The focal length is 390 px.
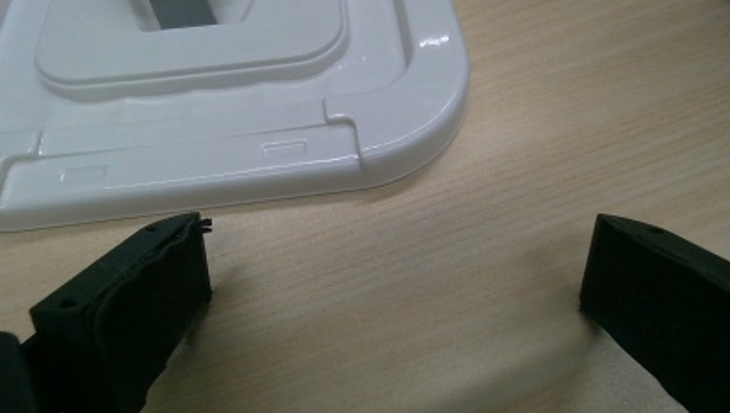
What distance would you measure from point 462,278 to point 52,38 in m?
0.147

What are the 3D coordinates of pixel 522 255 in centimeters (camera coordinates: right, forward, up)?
(4.2, 10.3, -1.3)

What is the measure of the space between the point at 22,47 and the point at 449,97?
0.142 metres

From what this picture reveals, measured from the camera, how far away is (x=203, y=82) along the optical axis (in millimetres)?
118

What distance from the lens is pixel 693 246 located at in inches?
2.70

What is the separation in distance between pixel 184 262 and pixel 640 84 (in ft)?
0.485

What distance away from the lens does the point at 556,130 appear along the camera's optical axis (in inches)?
4.75

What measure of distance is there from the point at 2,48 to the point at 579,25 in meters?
0.200

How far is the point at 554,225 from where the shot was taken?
107 millimetres

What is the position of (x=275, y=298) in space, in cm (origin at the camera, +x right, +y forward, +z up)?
(-2.3, 9.8, -2.3)

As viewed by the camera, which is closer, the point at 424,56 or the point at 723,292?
the point at 723,292

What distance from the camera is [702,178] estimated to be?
11.4 centimetres

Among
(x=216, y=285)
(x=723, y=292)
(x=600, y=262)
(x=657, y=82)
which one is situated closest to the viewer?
(x=723, y=292)

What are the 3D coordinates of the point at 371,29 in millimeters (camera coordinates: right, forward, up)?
(2, 131, 60)

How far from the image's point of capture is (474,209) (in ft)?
0.357

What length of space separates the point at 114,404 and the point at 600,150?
0.134 m

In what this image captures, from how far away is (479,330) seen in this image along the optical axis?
0.310ft

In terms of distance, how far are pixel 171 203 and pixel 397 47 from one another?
8.6cm

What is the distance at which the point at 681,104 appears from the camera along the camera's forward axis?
126 mm

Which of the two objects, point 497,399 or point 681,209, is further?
point 681,209

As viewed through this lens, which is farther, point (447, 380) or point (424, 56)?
point (424, 56)

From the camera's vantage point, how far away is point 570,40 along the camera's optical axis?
0.453 feet

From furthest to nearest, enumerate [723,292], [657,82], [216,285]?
[657,82], [216,285], [723,292]
